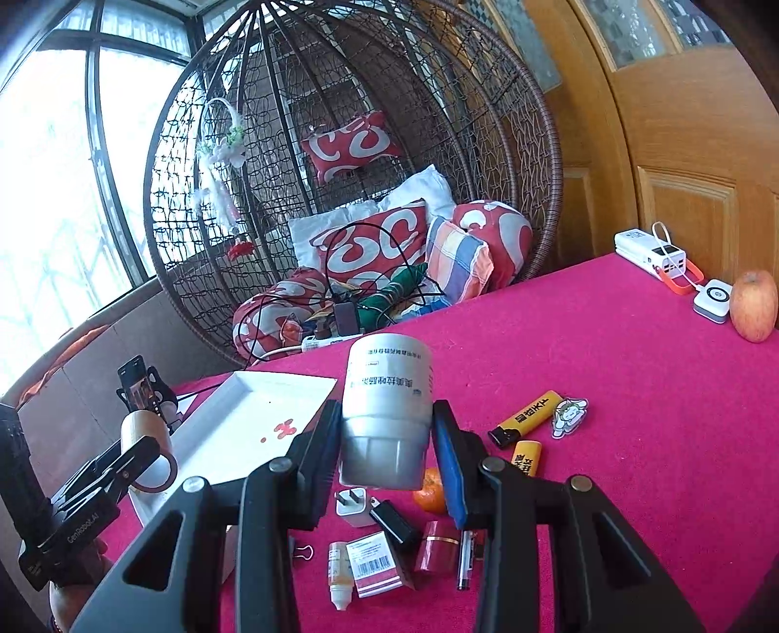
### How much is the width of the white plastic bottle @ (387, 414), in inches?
roughly 1.3 inches

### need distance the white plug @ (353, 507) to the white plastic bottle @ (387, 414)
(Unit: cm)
roughly 16.7 centimeters

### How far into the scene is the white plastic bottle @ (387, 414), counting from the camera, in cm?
roughly 10.1 centimeters

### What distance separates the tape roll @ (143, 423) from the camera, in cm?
roughly 16.9 centimeters

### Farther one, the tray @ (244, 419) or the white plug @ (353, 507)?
the tray

